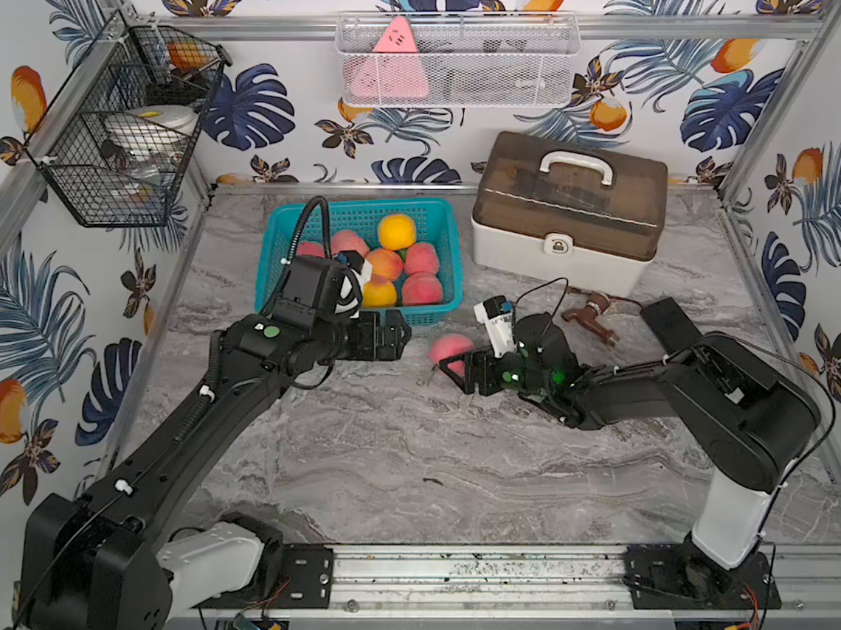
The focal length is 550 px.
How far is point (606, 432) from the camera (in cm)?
89.6
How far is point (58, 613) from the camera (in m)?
0.412
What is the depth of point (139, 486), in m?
0.432
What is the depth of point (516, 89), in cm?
91.5
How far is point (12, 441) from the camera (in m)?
0.709
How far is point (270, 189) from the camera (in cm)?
128.5
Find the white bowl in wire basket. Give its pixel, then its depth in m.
(158, 134), 0.814 m
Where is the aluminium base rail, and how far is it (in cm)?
(299, 581), 74.7 cm
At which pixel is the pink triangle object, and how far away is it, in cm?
(400, 74), 89.0 cm
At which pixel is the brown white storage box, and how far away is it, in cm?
(585, 214), 91.3 cm
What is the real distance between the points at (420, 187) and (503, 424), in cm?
60.4
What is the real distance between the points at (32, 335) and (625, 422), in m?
0.888
